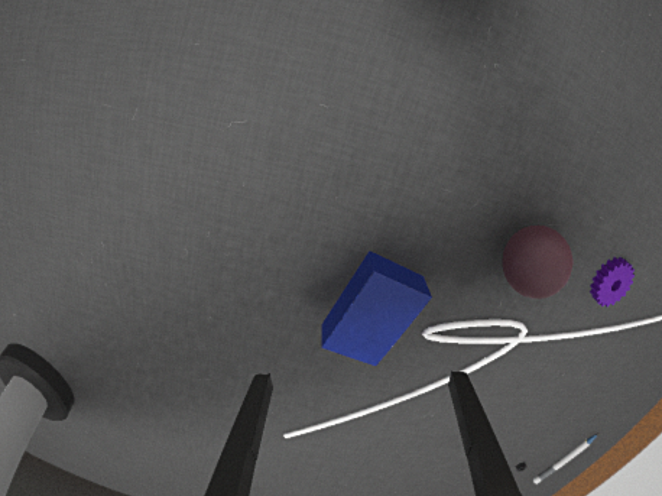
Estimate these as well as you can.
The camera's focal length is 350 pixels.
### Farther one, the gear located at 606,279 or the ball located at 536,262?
the gear

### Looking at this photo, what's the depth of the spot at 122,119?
15.0 cm

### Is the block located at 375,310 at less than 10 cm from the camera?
no

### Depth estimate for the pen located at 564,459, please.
32.5 cm

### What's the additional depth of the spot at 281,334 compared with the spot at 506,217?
3.7 cm

